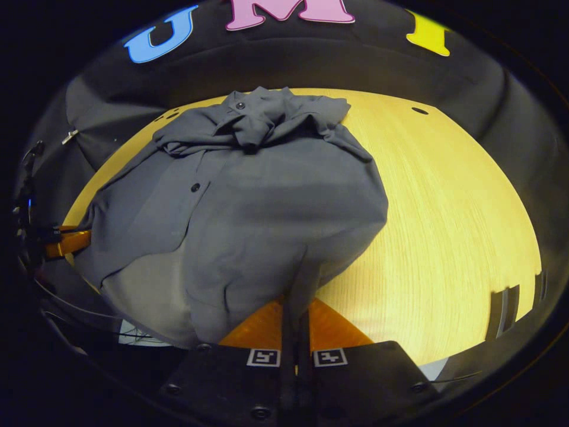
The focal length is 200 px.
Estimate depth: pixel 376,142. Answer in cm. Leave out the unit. 27.0
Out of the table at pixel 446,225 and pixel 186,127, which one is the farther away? pixel 186,127
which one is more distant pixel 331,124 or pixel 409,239 pixel 331,124
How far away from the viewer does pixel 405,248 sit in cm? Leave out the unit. 15.3
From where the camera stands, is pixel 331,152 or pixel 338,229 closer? pixel 338,229
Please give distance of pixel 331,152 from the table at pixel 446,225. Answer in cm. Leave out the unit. 18.9
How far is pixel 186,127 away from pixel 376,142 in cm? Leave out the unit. 34.6
